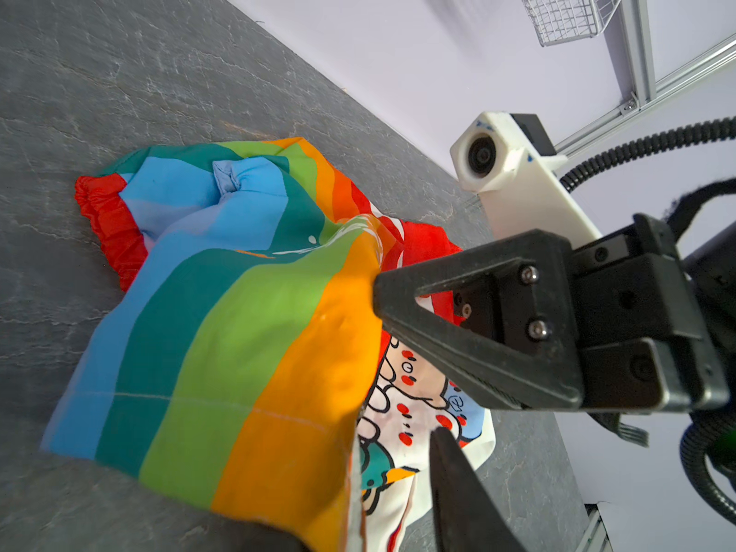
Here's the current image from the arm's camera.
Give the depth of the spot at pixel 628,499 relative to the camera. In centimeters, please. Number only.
59.8
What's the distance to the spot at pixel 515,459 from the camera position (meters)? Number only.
0.472
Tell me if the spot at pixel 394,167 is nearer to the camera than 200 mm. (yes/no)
no
